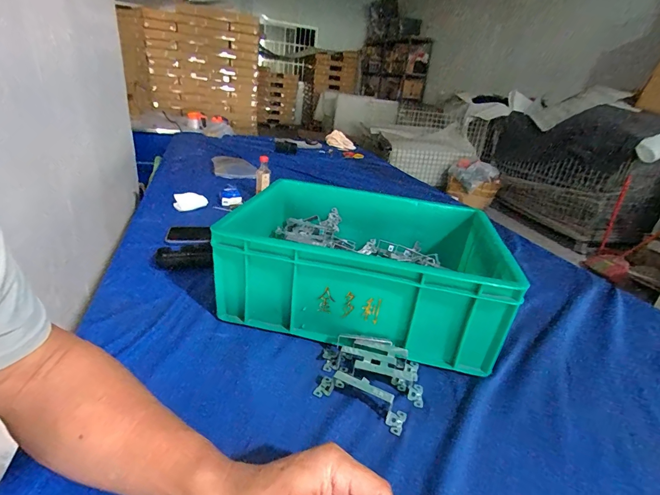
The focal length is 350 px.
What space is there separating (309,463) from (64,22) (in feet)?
4.285

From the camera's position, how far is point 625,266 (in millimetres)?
2201

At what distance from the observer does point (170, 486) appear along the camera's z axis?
0.268 metres

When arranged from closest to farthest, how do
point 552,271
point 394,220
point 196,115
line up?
point 394,220 < point 552,271 < point 196,115

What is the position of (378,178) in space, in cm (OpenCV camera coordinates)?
(22.0, -31.7, 160.2)

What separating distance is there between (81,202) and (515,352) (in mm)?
1208

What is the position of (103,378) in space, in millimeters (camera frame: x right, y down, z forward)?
(-206, 119, 319)

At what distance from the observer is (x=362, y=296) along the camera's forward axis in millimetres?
460

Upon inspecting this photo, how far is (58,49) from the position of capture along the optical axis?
0.971 metres

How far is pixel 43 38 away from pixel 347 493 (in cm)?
122.7

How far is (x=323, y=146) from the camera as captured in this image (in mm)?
1774

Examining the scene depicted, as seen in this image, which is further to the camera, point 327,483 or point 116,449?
point 116,449

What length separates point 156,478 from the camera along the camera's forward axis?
272 millimetres

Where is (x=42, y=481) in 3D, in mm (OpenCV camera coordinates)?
(-246, 200, 300)

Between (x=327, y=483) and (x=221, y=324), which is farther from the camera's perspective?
(x=221, y=324)

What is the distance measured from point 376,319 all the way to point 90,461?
0.328 meters

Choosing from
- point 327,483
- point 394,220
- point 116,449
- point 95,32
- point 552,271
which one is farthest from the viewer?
point 95,32

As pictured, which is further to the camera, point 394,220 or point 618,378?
point 394,220

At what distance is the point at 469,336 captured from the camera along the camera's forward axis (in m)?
0.459

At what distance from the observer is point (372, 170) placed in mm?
1606

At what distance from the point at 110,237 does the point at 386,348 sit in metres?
1.230

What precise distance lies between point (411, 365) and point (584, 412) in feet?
0.698

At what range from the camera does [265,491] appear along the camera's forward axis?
0.805 feet
